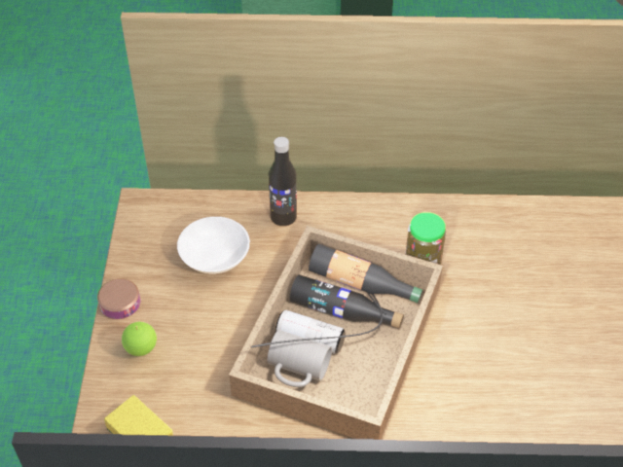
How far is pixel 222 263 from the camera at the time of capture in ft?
7.025

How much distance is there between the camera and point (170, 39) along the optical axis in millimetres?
2345

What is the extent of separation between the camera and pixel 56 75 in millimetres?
3901

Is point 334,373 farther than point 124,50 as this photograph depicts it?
No

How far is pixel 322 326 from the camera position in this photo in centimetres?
197.0

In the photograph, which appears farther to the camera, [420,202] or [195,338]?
[420,202]

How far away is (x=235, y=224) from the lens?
2.163 meters

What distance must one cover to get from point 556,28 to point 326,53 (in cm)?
53.4

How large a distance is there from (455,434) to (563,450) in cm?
36.0

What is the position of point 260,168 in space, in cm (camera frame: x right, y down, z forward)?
(-13.7, -17.3, 266.7)

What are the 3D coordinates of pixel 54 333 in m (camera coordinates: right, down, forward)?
(-0.801, 0.310, 3.101)

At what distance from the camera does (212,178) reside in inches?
106.30

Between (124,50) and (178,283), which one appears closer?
(178,283)

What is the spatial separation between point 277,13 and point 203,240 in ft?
6.344

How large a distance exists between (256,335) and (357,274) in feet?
0.790

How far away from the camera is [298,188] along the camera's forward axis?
272.2cm

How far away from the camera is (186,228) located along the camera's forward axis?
215.1 cm

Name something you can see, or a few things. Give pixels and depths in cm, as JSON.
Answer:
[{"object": "bottle", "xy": [282, 186], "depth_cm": 211.7}, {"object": "mug", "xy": [299, 358], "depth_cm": 191.1}]
